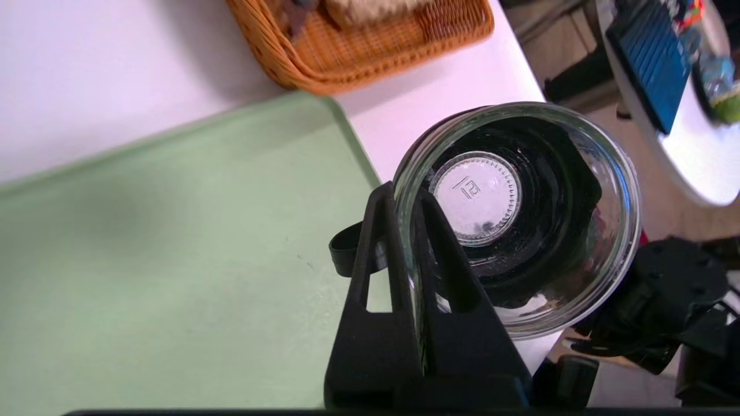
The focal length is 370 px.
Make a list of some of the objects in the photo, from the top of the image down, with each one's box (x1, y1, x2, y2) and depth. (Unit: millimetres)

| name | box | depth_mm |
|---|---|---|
| orange wicker basket | [227, 0, 493, 95] | 394 |
| green tray | [0, 93, 379, 416] | 294 |

